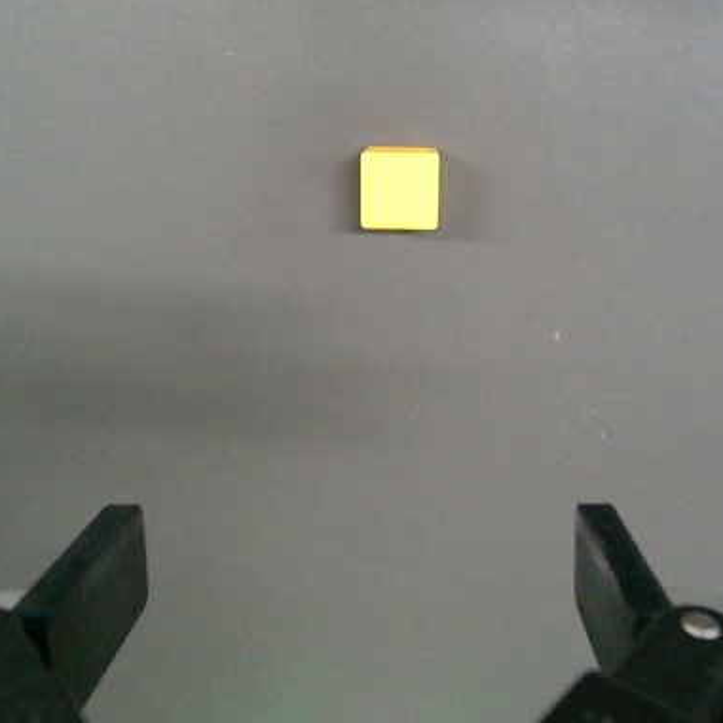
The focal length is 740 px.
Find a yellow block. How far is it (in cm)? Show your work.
Location: (399, 177)
Endpoints: (400, 147), (400, 228)
Size in the image = 228 - 147 = 81 px
Physical size ≈ 5.2 cm
Depth = focal length × physical size / size in the image = 740 × 5.2 / 81 = 47.5 cm
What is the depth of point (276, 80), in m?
0.513
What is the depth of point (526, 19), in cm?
50.2
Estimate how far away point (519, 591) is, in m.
0.598
